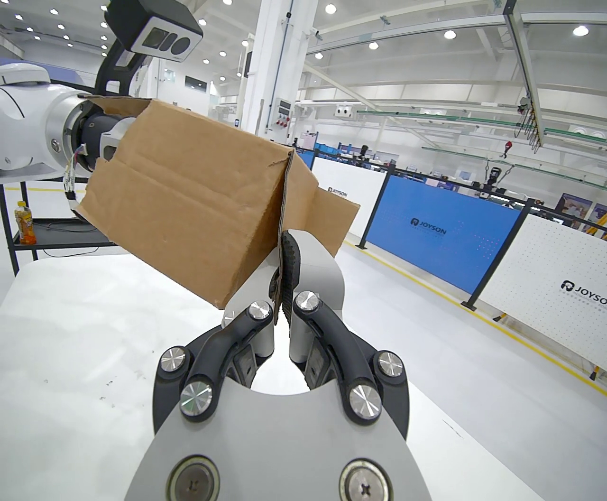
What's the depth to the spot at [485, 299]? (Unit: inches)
87.4 in

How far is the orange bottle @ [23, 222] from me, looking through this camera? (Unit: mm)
1029 mm

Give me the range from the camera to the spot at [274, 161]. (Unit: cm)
13.3 cm

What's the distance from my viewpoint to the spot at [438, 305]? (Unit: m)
2.137 m

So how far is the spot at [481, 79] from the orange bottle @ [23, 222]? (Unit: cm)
604.1 cm

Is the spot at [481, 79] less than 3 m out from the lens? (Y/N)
N

